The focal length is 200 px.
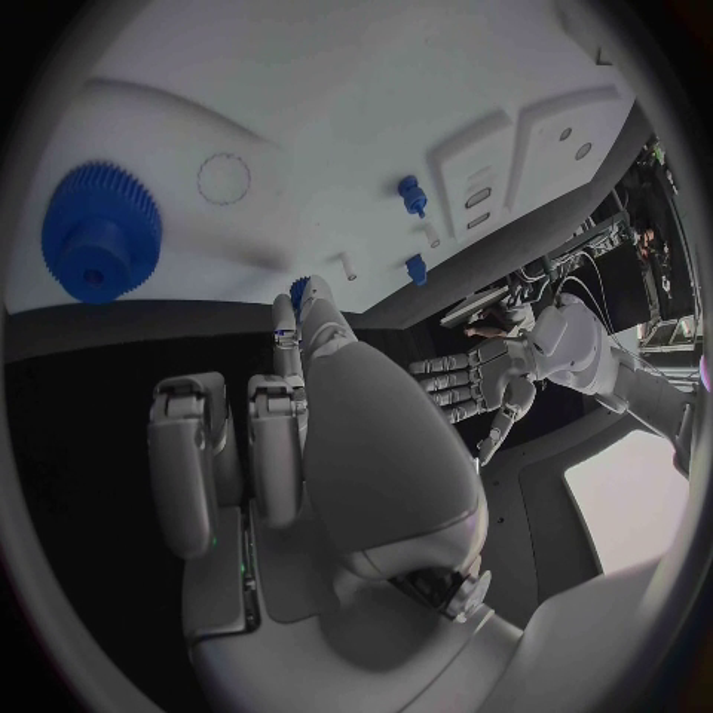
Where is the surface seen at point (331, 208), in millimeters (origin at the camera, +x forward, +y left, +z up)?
(107, 12, 71)

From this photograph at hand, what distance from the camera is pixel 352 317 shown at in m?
0.33

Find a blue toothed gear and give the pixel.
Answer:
(101, 229)

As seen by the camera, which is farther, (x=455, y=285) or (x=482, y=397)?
(x=455, y=285)

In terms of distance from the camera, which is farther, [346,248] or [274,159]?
[346,248]

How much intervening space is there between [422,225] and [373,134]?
0.322 feet

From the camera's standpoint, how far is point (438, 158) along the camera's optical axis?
86mm

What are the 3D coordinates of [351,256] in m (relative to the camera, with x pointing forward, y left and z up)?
(0.164, 0.000, 0.069)

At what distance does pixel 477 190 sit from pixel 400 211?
0.06 meters

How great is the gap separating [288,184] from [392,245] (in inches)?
4.48

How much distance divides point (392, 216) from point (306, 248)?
0.216 feet

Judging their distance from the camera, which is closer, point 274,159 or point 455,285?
point 274,159

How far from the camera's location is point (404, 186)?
0.10m

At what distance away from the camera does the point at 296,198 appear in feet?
0.30

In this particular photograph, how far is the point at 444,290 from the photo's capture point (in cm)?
40.2

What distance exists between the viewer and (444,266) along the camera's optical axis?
0.27 m

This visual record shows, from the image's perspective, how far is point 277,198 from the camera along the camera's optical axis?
86 mm

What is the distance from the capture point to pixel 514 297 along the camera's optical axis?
126.3cm
